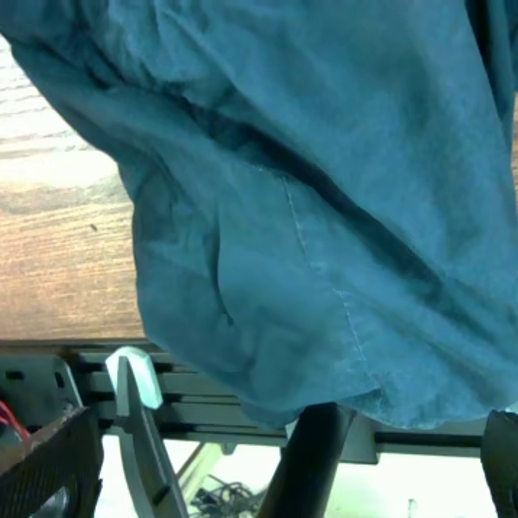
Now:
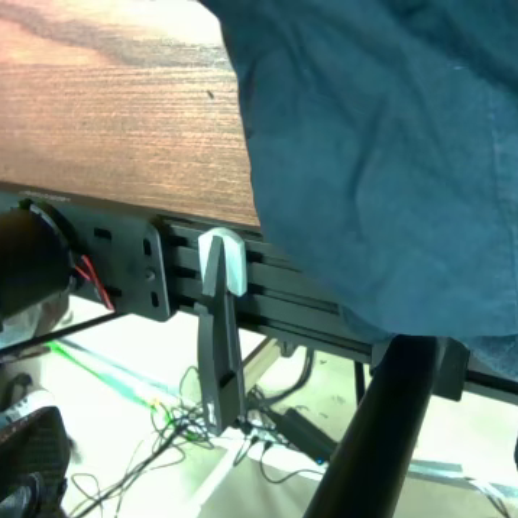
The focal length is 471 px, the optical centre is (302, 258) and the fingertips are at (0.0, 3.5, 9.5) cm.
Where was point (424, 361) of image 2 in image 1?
[329, 431]
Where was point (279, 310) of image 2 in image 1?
[198, 413]
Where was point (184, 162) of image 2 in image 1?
[84, 292]
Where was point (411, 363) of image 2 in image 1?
[317, 436]
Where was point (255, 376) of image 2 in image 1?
[196, 484]
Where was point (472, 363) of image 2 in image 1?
[375, 425]
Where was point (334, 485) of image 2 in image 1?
out of view
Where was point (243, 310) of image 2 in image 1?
[166, 420]
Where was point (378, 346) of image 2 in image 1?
[289, 427]
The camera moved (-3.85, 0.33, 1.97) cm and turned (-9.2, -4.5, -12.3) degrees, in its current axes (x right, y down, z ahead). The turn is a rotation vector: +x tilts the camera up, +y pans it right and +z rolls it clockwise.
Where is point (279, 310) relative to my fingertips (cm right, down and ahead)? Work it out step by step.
Match in image 1: (198, 413)
Lens distortion: small
Corrected for the turn = (198, 413) rotated by (9.2, 4.5, 12.3) degrees = (218, 311)
Parallax in x = 218 - 279 = -61 px
Pixels from centre = 218 - 302 = -84 px
Depth = (focal length * move right - pixels from centre * move ahead) / parallax = (471 * (-3.85) - (-84) * 1.97) / (-61) = (-1813.35 - (-165.48)) / (-61) = -1647.87 / (-61) = 27.0 cm
Right of the camera = (x - centre x) * depth / focal length = (279 - 302) * 27.0 / 471 = -1.3 cm
Down from the camera = (y - centre y) * depth / focal length = (310 - 258) * 27.0 / 471 = 3.0 cm
Offset = (right, down, depth) - fingertips = (-1.3, 3.0, 27.0) - (0.0, 3.5, 9.5) = (-1.3, -0.5, 17.5) cm
Between the fingers? no
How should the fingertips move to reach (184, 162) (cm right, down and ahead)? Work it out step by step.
Match in image 1: (84, 292)
Lens distortion: small
Corrected for the turn = (84, 292) rotated by (9.2, 4.5, 12.3) degrees = (131, 175)
Parallax in x = 131 - 184 = -53 px
Pixels from centre = 131 - 302 = -171 px
Depth = (focal length * move right - pixels from centre * move ahead) / parallax = (471 * (-3.85) - (-171) * 1.97) / (-53) = (-1813.35 - (-336.87)) / (-53) = -1476.48 / (-53) = 27.9 cm
Right of the camera = (x - centre x) * depth / focal length = (184 - 302) * 27.9 / 471 = -7.0 cm
Down from the camera = (y - centre y) * depth / focal length = (162 - 258) * 27.9 / 471 = -5.7 cm
Offset = (right, down, depth) - fingertips = (-7.0, -5.7, 27.9) - (0.0, 3.5, 9.5) = (-7.0, -9.2, 18.4) cm
Between the fingers? no
